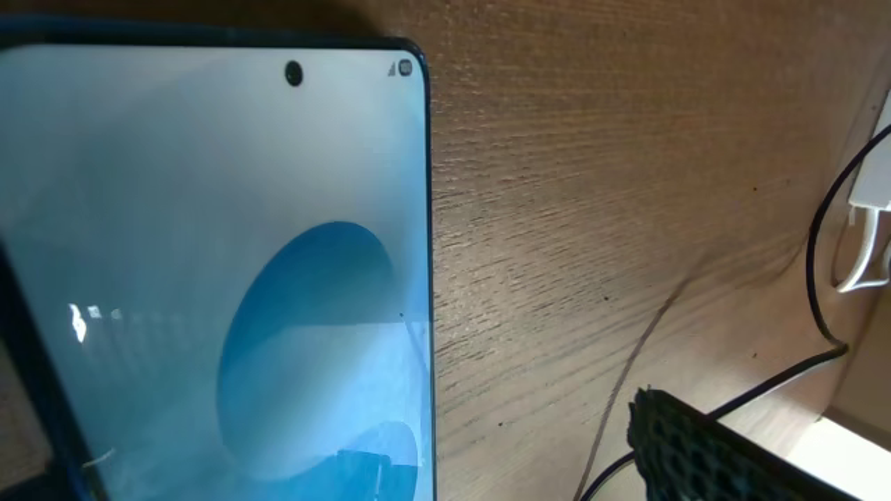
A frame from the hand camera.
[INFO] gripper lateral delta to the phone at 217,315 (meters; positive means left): 0.037
